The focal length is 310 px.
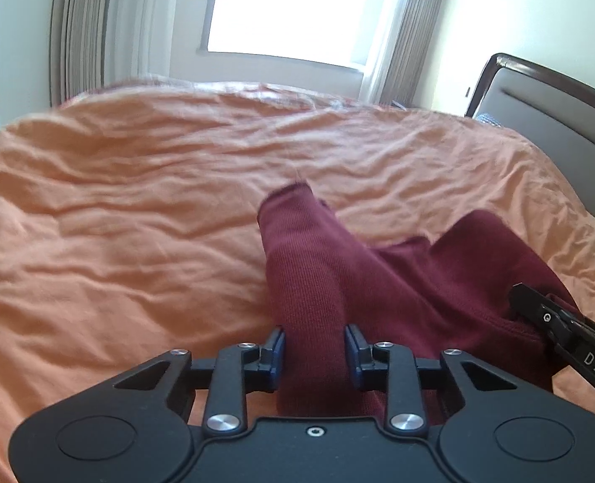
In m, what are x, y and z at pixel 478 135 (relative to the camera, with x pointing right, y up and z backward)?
(0.518, 0.315, -0.765)

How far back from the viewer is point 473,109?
64.14 inches

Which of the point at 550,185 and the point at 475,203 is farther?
the point at 550,185

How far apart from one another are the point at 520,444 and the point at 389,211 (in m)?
0.417

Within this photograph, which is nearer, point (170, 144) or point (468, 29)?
point (170, 144)

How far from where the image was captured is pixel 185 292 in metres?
0.260

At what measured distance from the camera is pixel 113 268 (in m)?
0.264

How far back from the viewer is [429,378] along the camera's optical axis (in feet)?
0.290

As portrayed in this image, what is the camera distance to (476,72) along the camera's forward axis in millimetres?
1748

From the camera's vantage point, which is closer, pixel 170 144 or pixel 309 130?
pixel 170 144

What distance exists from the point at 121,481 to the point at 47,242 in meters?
0.348

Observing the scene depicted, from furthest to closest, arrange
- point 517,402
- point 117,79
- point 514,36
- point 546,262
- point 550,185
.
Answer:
point 117,79 → point 514,36 → point 550,185 → point 546,262 → point 517,402

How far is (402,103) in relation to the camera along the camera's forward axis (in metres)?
2.606

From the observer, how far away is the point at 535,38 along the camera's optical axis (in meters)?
1.144

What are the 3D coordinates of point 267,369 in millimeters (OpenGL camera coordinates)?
(-10, -43, -99)

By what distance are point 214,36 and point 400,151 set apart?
8.009ft

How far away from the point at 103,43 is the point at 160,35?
1.706 feet

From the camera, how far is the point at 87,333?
200 millimetres

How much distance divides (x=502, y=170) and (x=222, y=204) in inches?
24.14

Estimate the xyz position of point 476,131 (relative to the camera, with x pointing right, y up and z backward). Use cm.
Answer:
(53.2, 34.2, -79.8)

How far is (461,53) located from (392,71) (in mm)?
686

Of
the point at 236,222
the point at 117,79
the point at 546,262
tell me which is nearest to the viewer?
the point at 236,222

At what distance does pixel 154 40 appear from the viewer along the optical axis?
1.953m
